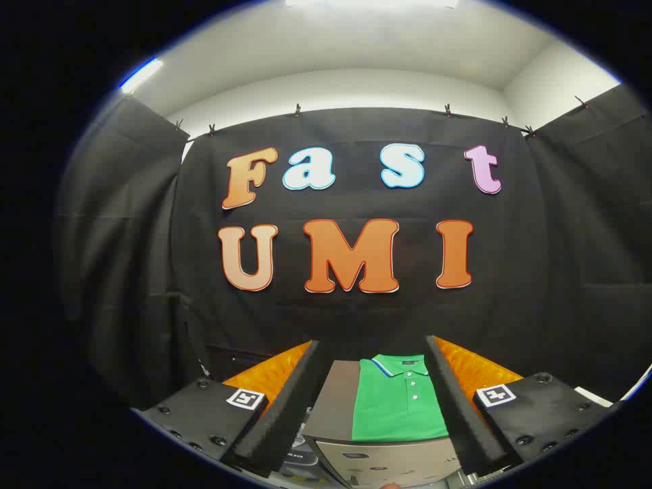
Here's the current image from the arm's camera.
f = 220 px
(1) What's the depth of the black cloth wall at pixel column 368, row 319 in this frame?
Solution: ~84.1 cm
(2) am i right that the spot at column 397, row 346 is further from camera than the spot at column 206, row 158
Write 1 for yes and 0 for no.
Solution: 0
(3) How far away does the spot at column 284, row 269 sit from the point where this was shot?
Solution: ~89.7 cm
(4) Range to the spot at column 521, row 155?
Solution: ~74.4 cm
(5) Need to know the nearer one: the spot at column 497, row 129 or the spot at column 519, row 356.
Solution: The spot at column 519, row 356
